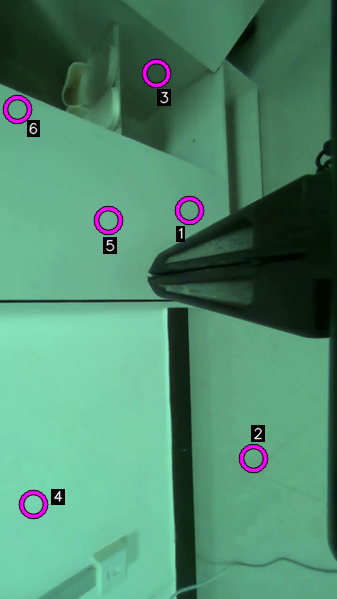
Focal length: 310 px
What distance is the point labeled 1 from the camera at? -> 61.7 cm
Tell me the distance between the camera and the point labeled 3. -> 75.2 cm
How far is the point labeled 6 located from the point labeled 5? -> 18.7 cm
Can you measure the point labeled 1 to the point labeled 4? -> 74.0 cm
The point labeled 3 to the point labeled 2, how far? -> 104.0 cm
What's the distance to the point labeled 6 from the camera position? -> 41.0 cm
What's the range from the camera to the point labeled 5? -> 48.9 cm
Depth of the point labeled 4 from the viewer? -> 69.1 cm
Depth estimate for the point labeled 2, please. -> 84.9 cm
